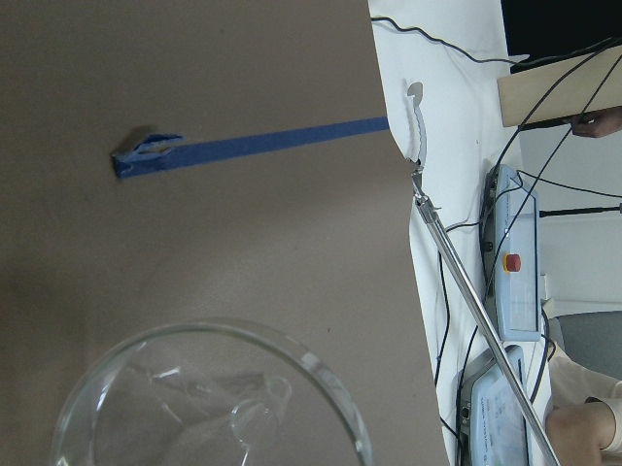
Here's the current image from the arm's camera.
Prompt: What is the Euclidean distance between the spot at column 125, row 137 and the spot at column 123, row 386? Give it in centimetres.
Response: 10.3 centimetres

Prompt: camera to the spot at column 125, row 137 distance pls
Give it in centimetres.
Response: 18.9 centimetres

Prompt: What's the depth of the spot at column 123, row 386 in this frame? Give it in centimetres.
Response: 18.4 centimetres

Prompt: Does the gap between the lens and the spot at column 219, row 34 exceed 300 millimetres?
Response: no

